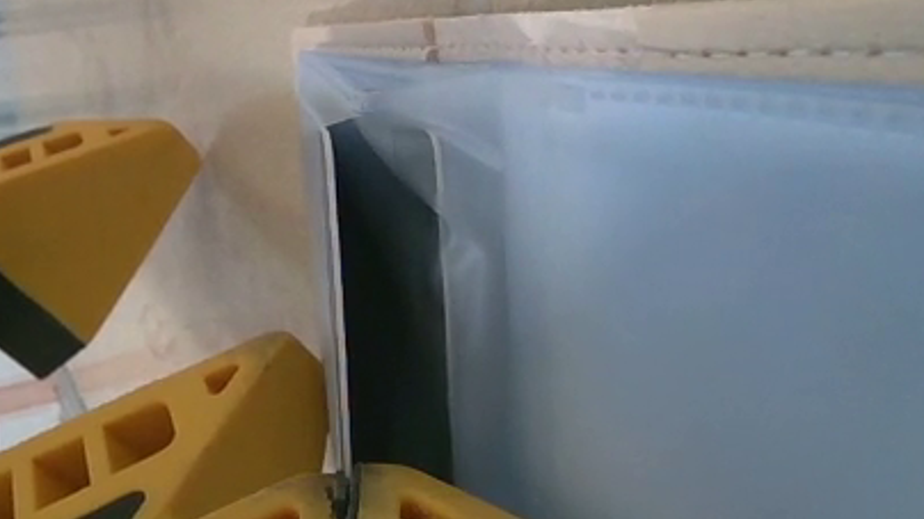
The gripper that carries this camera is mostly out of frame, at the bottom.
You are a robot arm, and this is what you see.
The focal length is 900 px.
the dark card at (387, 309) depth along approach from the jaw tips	47 mm
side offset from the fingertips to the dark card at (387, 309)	right: 5 mm
